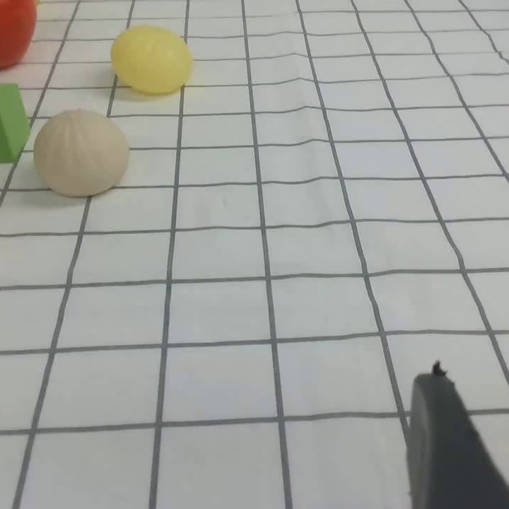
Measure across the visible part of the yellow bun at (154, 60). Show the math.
True size ≈ 5.5 cm
Edges: (111, 60), (193, 60)
Size in pixels = 193 − 111 = 82 px
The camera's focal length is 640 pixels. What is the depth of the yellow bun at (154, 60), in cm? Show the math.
Distance from the camera = focal length × true size ÷ size in pixels = 640 × 5.5 ÷ 82 = 42.9 cm
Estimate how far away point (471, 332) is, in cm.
28.5
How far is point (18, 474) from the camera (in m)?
0.237
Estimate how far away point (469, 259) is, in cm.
32.0
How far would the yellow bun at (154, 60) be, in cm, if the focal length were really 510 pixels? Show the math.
Distance from the camera = focal length × true size ÷ size in pixels = 510 × 5.5 ÷ 82 = 34.2 cm
